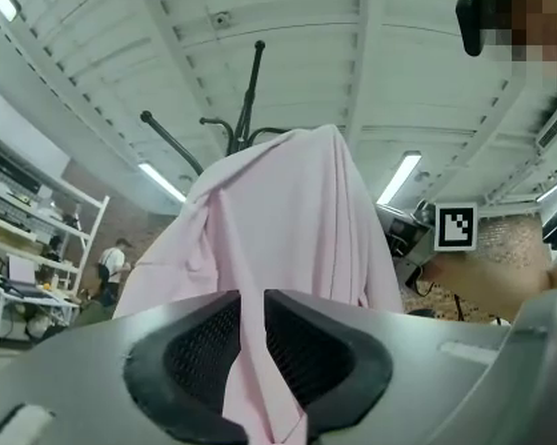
Relative to the camera, the spot at (268, 209) sits at a depth of 22.4 cm.
The range from the camera to the spot at (291, 171) is 24.7 cm.
From where the picture was taken, the spot at (347, 128) is about 191.3 cm away.
Between the spot at (379, 324) and the spot at (201, 148), the object deeper in the scene is the spot at (201, 148).
The distance from the camera to the spot at (196, 13) is 88.5 cm.
The spot at (84, 245) is at a depth of 185.3 cm.
Straight-line distance, the spot at (379, 324) to the spot at (268, 209): 16.4 cm.
